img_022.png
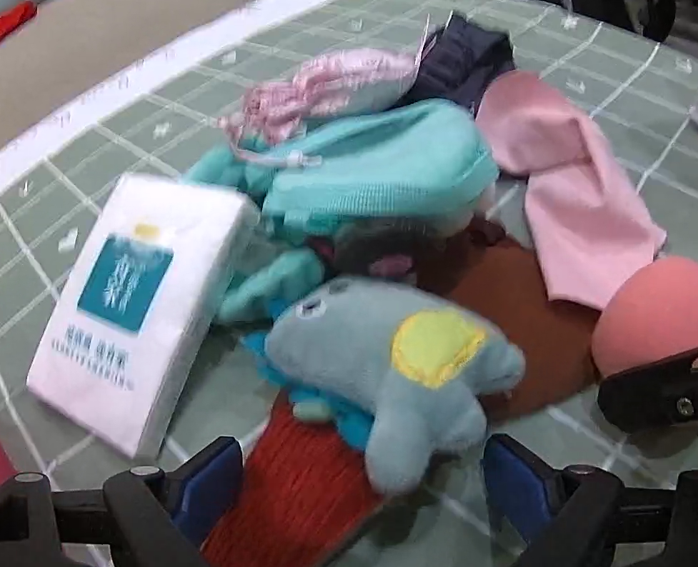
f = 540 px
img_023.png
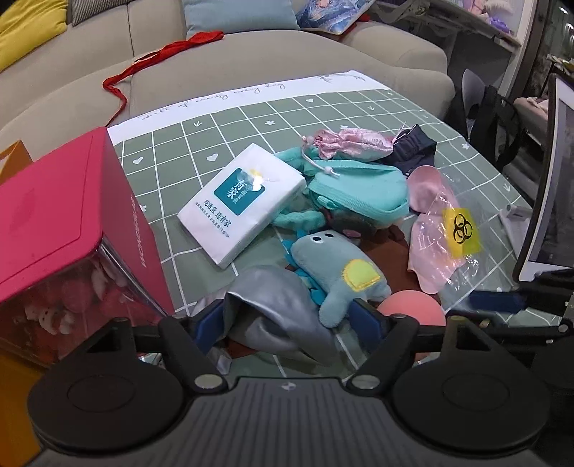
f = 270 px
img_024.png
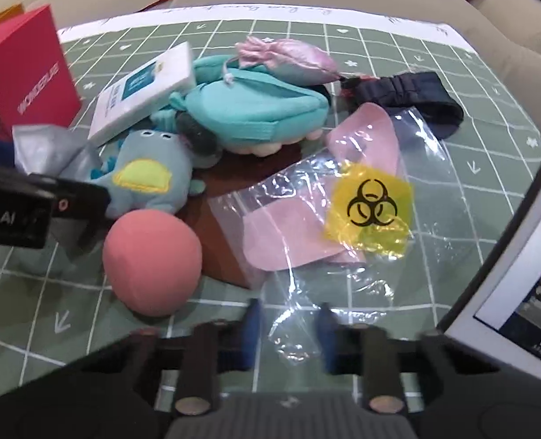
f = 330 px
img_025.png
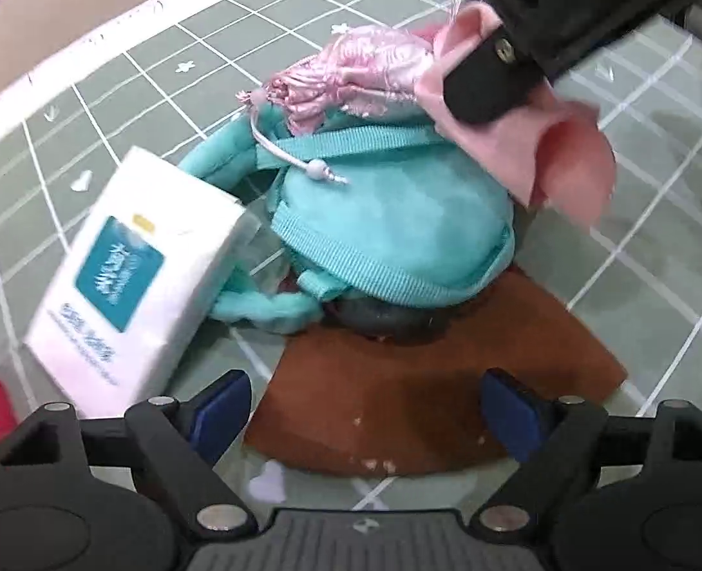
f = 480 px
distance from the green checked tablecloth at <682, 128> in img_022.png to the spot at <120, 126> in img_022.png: 0.368 meters
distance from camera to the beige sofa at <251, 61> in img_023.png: 0.529 meters
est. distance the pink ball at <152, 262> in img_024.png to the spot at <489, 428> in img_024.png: 0.134 meters
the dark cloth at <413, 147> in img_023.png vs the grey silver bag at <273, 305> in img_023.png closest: the grey silver bag
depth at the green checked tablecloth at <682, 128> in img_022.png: 0.259 meters
